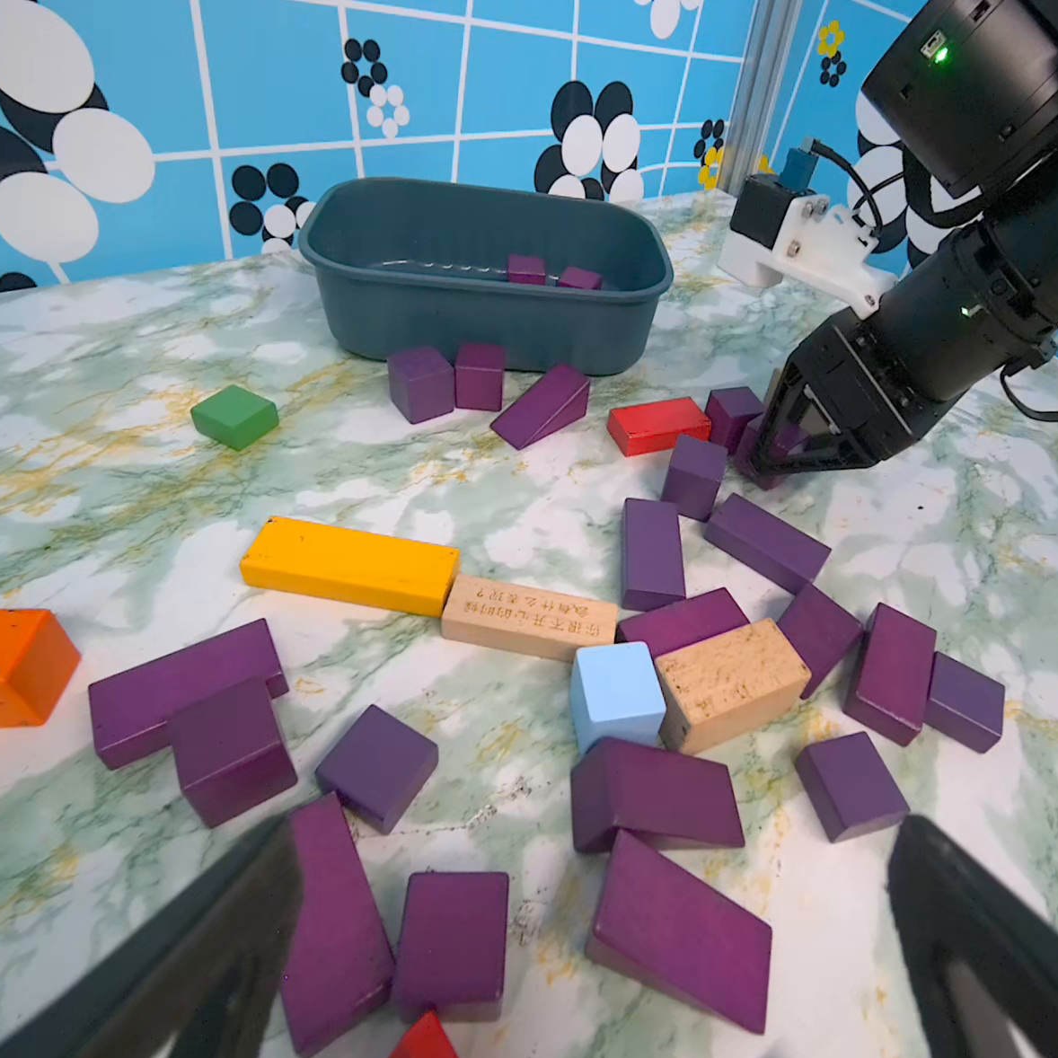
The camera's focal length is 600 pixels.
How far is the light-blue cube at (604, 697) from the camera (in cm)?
23.1
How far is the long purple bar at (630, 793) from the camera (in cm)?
23.3
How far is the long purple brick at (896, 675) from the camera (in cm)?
25.6
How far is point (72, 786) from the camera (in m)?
0.208
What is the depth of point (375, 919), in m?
0.182
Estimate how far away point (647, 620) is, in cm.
27.5
